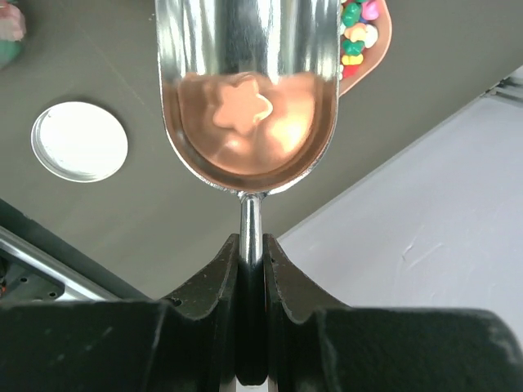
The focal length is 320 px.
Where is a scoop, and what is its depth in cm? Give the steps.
Location: (249, 65)
Edge pixels: (172, 146), (327, 146)
Apparent size = 327 - 172 = 155 px
Actual size ≈ 5.5 cm
Distance from the camera = focal length · actual size / apparent size = 320 · 5.5 / 155 = 11.4 cm
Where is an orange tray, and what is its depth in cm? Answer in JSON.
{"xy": [374, 55], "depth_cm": 36.7}
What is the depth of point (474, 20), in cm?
43.4
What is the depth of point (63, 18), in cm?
27.6
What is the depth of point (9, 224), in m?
0.359
